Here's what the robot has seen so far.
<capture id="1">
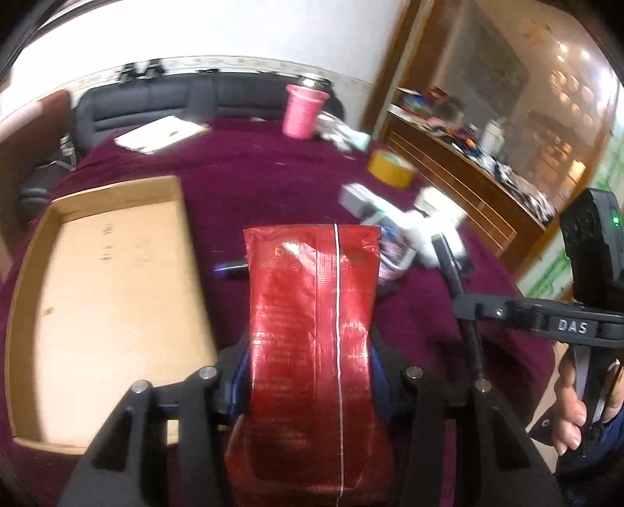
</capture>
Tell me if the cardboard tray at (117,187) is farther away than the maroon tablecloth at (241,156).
No

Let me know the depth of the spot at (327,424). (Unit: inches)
Around 3.1 inches.

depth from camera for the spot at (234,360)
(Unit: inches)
Close to 3.3 inches.

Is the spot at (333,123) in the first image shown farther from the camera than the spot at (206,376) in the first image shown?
Yes

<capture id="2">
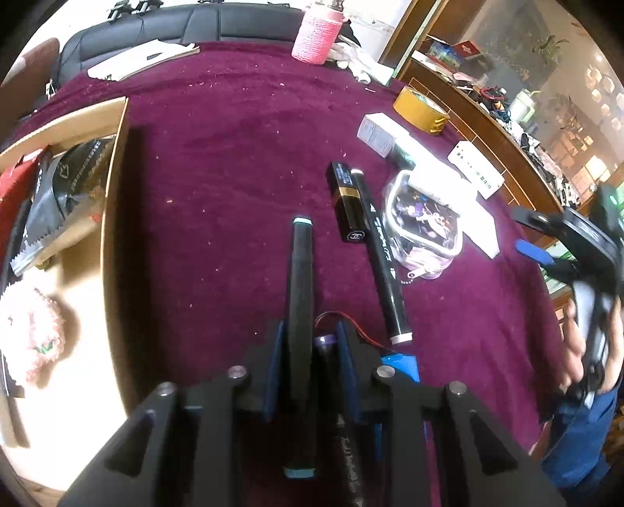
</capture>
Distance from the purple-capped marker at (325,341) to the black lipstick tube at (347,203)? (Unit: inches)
Estimated: 4.0 inches.

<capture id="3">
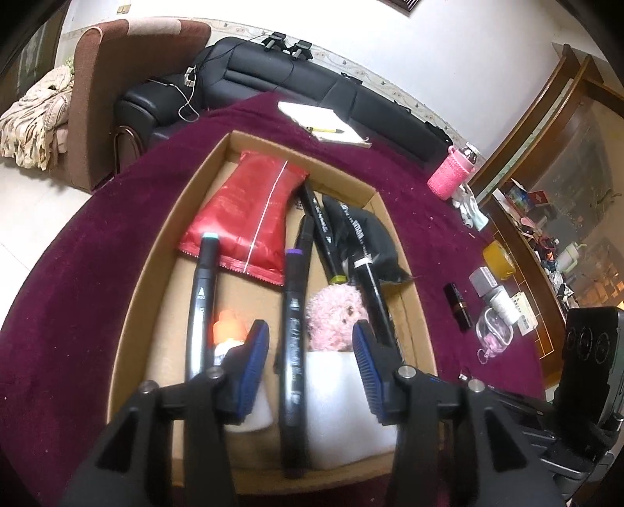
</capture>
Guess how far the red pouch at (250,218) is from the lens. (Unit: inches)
7.1 inches.

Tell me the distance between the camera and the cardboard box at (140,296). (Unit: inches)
It's roughly 4.1 inches from the lens.

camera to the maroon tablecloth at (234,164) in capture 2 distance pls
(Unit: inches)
The camera is 6.9 inches from the maroon tablecloth at (234,164) in capture 2.

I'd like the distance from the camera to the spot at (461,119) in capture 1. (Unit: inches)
About 40.3 inches from the camera.

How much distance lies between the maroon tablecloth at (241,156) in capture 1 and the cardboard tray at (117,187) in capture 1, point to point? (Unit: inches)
That's roughly 10.4 inches.

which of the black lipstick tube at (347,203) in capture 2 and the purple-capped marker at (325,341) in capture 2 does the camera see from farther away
That would be the black lipstick tube.

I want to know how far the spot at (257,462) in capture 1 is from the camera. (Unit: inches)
It's roughly 2.7 inches from the lens.

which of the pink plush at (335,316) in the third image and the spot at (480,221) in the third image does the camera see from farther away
That's the spot at (480,221) in the third image.

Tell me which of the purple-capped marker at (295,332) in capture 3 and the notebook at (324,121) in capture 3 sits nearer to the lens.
It's the purple-capped marker.

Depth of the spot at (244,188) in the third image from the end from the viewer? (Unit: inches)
The depth is 13.9 inches.

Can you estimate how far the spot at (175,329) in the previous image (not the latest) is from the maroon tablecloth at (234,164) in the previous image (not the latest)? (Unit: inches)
Around 5.3 inches.

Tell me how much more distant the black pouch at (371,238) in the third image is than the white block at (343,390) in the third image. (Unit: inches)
That's about 3.1 inches.

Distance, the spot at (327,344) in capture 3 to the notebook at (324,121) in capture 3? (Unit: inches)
Straight line: 20.7 inches.

